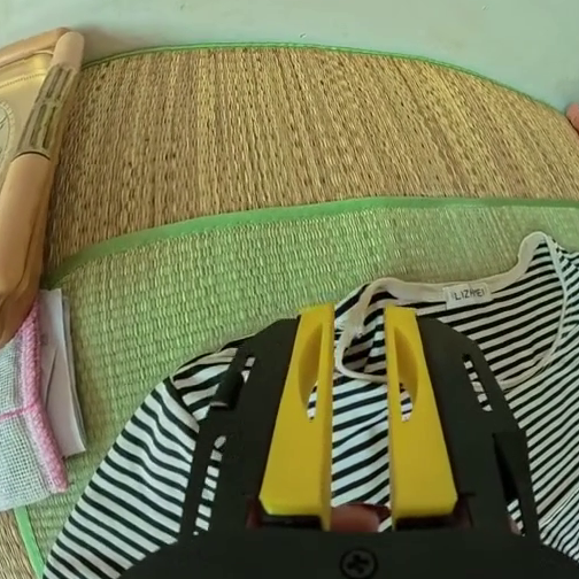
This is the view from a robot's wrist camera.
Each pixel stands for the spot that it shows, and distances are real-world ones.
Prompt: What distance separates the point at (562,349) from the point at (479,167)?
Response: Around 247 millimeters

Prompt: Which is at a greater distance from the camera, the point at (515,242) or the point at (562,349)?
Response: The point at (515,242)

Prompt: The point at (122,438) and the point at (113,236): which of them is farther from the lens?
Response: The point at (113,236)

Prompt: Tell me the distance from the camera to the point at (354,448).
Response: Around 201 millimeters

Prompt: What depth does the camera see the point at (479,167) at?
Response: Around 346 millimeters

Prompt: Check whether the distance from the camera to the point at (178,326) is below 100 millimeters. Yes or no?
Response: No

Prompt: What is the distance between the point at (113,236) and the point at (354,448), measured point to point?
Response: Around 246 millimeters

